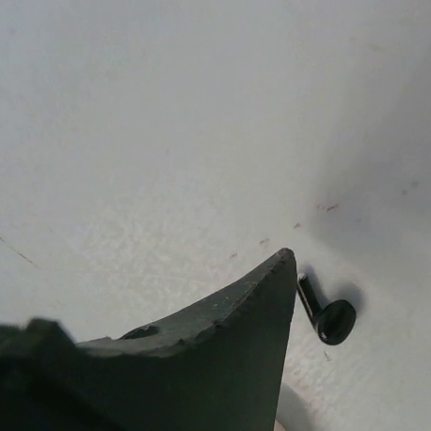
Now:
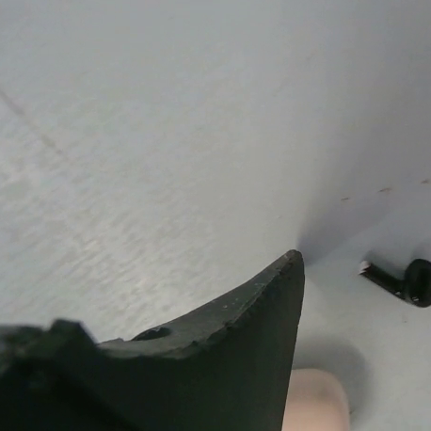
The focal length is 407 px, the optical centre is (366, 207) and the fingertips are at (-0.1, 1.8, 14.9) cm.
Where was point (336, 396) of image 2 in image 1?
out of view
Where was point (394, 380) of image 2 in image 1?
[340, 421]
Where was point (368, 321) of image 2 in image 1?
[295, 359]
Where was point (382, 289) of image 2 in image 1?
[307, 316]
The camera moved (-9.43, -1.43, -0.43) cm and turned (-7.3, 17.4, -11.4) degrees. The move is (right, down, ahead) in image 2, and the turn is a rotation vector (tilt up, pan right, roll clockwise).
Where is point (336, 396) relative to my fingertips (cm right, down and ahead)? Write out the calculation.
In image 1: out of view, so can't triangulate
Depth by eye: about 15.5 cm
Right of the camera = (x - centre x) * depth / focal length = (336 - 366) * 15.5 / 407 = -1.1 cm
Down from the camera = (y - centre y) * depth / focal length = (396 - 207) * 15.5 / 407 = 7.2 cm
From the fingertips = (right, down, depth) - fingertips = (-1.1, 7.2, 15.5) - (-0.1, 1.8, 14.9) = (-1.0, 5.4, 0.6) cm
Would closing now pinch that exact spot? no
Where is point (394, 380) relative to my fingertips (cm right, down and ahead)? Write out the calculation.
In image 1: (340, 421)
Lens distortion: small
Corrected for the turn = (340, 421) rotated by (7.3, -17.4, 11.4) degrees = (176, 351)
Shift in x = 176 - 394 = -218 px
Pixels from centre = 176 - 366 = -190 px
Depth = (focal length * move right - pixels from centre * move ahead) / shift = (407 * (-9.43) - (-190) * (-0.43)) / (-218) = (-3838.01 - 81.7) / (-218) = -3919.71 / (-218) = 18.0 cm
Right of the camera = (x - centre x) * depth / focal length = (394 - 366) * 18.0 / 407 = 1.2 cm
Down from the camera = (y - centre y) * depth / focal length = (380 - 207) * 18.0 / 407 = 7.7 cm
From the fingertips = (right, down, depth) - fingertips = (1.2, 7.7, 18.0) - (-0.1, 1.8, 14.9) = (1.3, 5.9, 3.1) cm
Would closing now pinch that exact spot? no
